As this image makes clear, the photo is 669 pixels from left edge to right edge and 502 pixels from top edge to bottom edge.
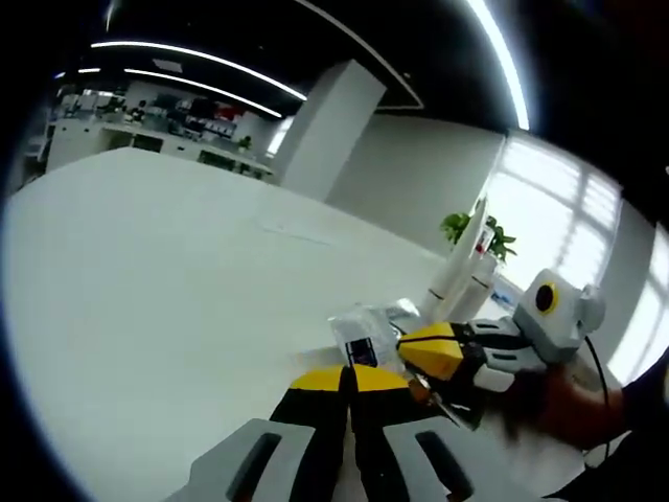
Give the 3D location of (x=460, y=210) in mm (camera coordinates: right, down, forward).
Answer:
(1349, -635, 2297)

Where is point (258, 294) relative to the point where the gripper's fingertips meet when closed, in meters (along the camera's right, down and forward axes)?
(-0.067, -0.027, 0.044)

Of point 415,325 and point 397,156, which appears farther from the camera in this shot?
point 397,156

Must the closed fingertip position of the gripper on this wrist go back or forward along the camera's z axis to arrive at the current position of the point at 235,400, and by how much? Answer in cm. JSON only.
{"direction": "back", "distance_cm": 4.3}

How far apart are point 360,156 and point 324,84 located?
1528 mm

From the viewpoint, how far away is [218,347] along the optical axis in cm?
10.3

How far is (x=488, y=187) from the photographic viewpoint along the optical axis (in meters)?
2.076

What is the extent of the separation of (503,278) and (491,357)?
7.665ft

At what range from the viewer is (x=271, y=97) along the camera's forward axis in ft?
12.610

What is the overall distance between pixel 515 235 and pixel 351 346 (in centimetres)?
249.5

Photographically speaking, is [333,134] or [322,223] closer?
[322,223]

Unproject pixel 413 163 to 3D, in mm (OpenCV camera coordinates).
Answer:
(962, -1428, 2799)

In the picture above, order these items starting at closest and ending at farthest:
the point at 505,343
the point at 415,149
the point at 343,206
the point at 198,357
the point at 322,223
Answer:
the point at 198,357 < the point at 505,343 < the point at 322,223 < the point at 415,149 < the point at 343,206

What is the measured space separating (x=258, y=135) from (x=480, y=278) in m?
5.809

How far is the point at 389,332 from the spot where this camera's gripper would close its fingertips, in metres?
0.050

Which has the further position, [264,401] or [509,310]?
[509,310]

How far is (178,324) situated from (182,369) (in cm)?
3.2

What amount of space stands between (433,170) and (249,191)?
8.846 ft

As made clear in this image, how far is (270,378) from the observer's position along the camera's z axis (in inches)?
4.11

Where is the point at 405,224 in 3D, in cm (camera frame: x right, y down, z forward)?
(78.5, -53.3, 280.9)

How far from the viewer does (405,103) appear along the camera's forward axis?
8.845 feet

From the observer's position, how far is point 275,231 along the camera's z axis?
33.1cm

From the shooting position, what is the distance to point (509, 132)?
182.6 cm

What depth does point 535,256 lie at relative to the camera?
1.649m

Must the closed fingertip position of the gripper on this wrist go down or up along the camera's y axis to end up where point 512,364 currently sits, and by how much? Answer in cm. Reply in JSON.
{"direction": "down", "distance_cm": 2.4}

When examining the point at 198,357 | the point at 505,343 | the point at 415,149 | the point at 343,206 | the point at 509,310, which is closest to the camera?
the point at 198,357

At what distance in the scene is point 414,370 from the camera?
0.156 metres
